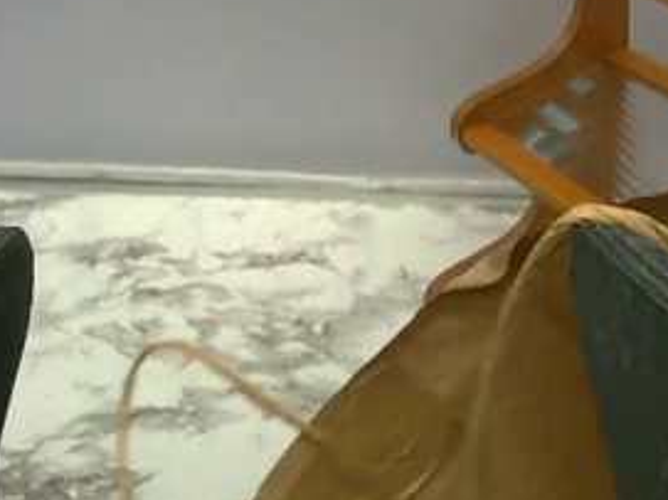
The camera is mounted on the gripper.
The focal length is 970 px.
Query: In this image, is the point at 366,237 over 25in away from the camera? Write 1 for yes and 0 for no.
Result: 1
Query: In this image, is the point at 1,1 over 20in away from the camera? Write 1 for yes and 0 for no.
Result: 1
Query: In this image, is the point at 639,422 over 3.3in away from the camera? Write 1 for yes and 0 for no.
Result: 1
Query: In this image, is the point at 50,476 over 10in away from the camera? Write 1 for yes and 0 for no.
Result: 1
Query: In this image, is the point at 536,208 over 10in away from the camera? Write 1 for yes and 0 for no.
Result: 1
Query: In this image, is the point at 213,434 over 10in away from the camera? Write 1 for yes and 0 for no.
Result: 1
